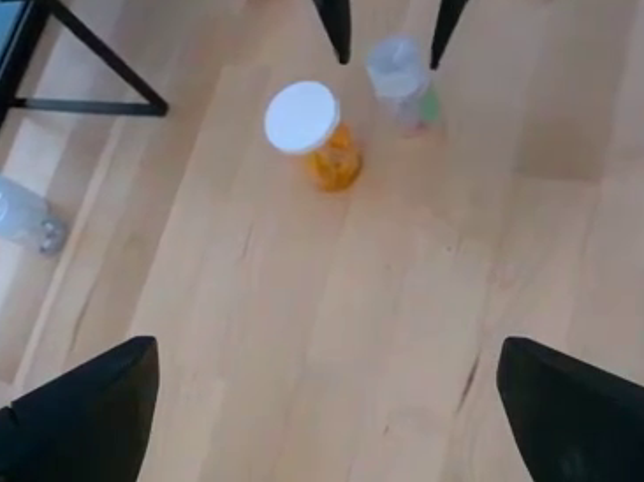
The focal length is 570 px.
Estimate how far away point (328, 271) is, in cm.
36.8
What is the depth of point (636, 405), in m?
0.074
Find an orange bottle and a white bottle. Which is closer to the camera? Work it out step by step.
Orange bottle: pixel (307, 132), depth: about 32.8 cm
White bottle: pixel (16, 217), depth: about 44.5 cm
Compare the depths: 32.8 < 44.5
Closer: orange bottle
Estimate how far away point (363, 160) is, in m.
0.383
